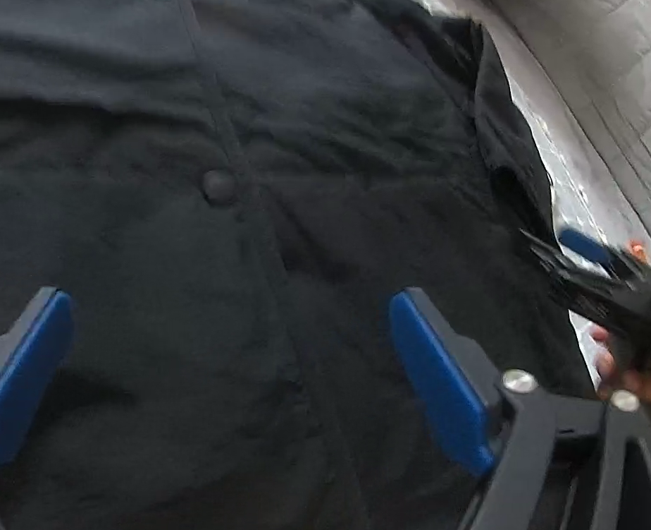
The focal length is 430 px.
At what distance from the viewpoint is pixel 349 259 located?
8.98 inches

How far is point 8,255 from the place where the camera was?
0.415ft

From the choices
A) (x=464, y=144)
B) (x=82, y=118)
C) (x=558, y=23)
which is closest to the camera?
(x=82, y=118)

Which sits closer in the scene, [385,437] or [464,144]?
[385,437]

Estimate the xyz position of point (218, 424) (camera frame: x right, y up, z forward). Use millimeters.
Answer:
(-36, -59, 148)

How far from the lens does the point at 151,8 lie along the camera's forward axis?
221 millimetres

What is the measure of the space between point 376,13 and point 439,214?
234 millimetres

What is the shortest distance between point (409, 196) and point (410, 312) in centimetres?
17.9

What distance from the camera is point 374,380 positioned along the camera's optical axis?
0.211 metres

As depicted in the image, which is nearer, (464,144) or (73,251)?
(73,251)

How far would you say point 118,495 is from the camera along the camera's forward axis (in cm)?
11.6

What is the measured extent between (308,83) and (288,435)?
0.710 ft

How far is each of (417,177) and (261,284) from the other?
153 mm

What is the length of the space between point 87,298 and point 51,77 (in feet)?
0.363

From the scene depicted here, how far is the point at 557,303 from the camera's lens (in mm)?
317

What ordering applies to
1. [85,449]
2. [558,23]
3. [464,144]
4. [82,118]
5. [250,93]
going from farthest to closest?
[558,23] → [464,144] → [250,93] → [82,118] → [85,449]

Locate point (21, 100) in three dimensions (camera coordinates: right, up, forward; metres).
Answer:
(-0.132, 0.069, 0.146)

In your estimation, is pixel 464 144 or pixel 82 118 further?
pixel 464 144

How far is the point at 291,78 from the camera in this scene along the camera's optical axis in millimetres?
266

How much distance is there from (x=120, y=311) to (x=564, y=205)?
2.316 ft

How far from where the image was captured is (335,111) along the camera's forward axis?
0.273 meters

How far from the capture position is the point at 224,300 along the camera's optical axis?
0.559 ft

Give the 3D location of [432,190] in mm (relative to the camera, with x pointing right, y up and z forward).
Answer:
(75, 49, 294)
